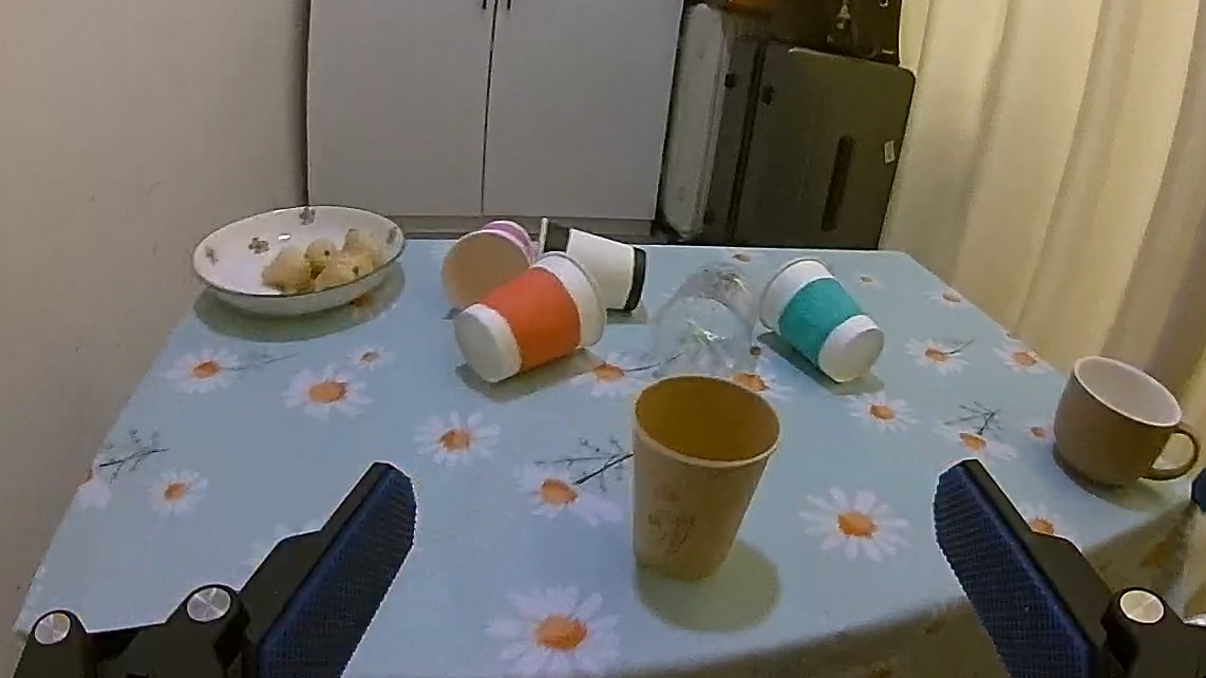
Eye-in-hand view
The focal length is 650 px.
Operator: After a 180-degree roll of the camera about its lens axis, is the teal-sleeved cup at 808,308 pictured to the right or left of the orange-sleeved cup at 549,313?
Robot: left
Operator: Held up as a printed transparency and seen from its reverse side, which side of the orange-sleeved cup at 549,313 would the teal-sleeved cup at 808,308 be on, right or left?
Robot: left
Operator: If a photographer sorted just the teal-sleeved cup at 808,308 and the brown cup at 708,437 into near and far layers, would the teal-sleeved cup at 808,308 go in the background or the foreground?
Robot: the background
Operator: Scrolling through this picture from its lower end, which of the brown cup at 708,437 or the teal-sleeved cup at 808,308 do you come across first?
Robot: the brown cup
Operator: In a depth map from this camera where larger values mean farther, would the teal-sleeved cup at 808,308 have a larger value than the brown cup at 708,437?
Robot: yes
